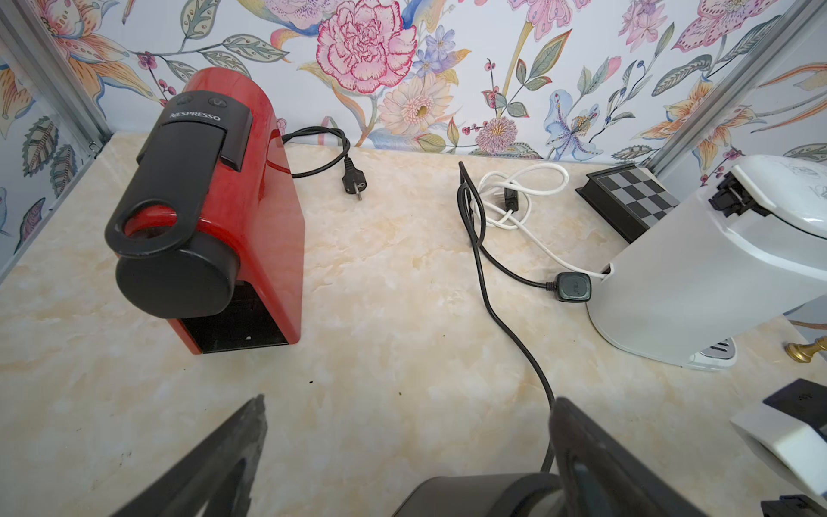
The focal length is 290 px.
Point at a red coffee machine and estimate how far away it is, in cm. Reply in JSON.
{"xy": [205, 228], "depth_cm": 17.7}
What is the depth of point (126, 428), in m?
0.26
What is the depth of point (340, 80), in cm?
49.5
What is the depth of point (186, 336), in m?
0.27
